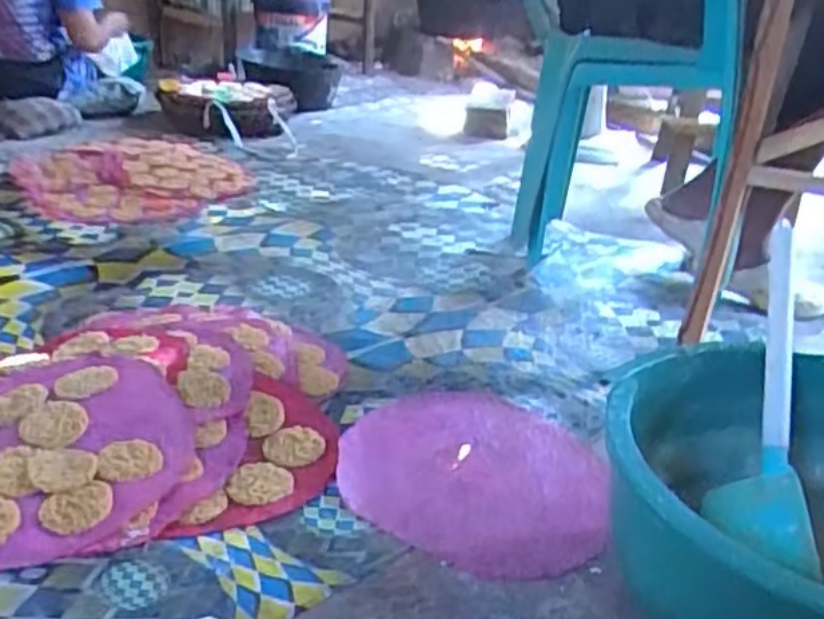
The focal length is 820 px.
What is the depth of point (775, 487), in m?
0.827
